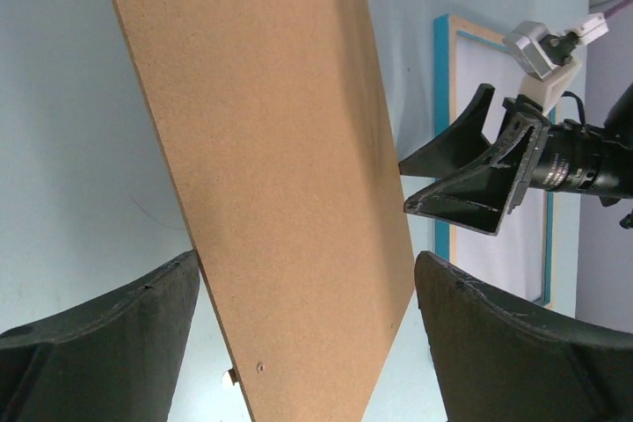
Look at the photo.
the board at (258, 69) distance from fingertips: 4.1 in
